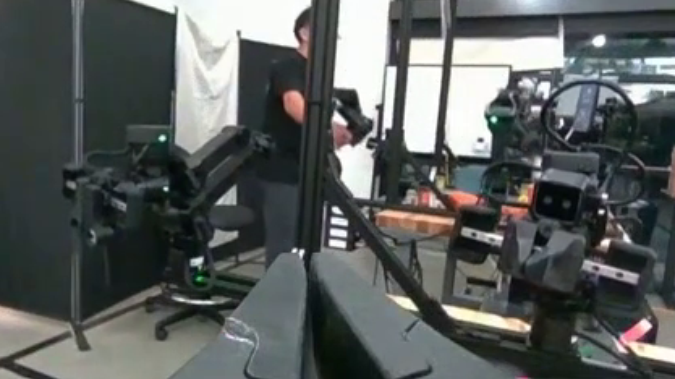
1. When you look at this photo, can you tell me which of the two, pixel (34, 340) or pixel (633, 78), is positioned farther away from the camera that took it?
Pixel (633, 78) is farther.
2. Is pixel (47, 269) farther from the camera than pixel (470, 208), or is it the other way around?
Pixel (47, 269), it's more distant.
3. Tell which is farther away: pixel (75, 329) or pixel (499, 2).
It's pixel (499, 2).
